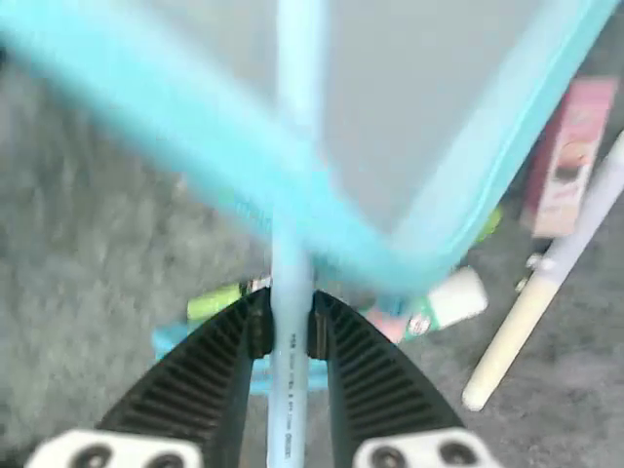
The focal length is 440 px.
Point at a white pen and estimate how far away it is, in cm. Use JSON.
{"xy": [541, 293], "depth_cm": 20.0}
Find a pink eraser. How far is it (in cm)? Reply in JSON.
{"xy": [570, 146], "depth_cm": 17.5}
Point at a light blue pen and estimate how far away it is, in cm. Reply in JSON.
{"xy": [291, 278], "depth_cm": 12.9}
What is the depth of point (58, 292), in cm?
20.4
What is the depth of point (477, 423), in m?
0.227
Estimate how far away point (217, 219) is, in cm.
19.4
